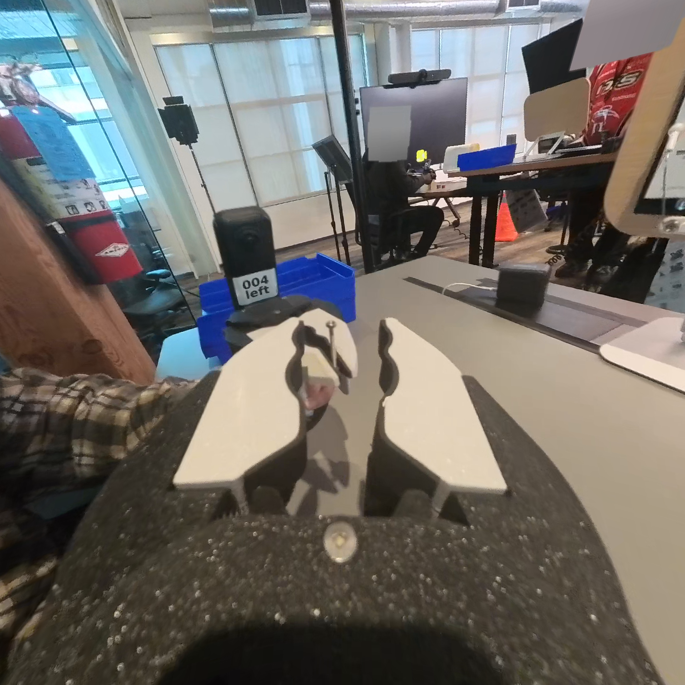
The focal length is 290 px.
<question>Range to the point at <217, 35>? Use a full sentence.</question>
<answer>From where the picture was taken, the point at <217, 35> is about 3.65 metres away.</answer>
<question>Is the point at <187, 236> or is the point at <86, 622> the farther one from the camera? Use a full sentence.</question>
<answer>Of the point at <187, 236> and the point at <86, 622>, the camera is farther from the point at <187, 236>.</answer>
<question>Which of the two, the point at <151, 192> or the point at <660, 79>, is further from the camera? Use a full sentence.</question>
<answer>Comparing how far the point at <151, 192> and the point at <660, 79> are from the camera, the farther is the point at <151, 192>.</answer>
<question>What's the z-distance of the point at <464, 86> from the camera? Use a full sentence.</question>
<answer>The point at <464, 86> is at a depth of 3.94 metres.</answer>
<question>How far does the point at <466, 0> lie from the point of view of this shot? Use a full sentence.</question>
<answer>The distance from the camera to the point at <466, 0> is 3.98 metres.</answer>
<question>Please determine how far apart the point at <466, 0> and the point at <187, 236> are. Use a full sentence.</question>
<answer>The point at <466, 0> and the point at <187, 236> are 5.10 metres apart.</answer>
